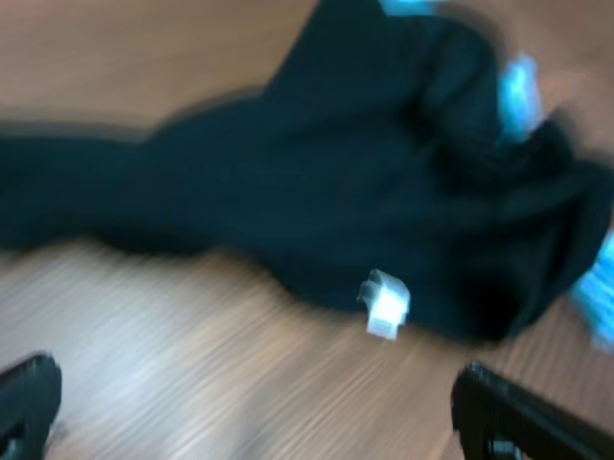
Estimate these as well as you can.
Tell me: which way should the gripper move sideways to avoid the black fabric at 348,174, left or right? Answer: left
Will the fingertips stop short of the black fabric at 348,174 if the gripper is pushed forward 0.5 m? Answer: nope
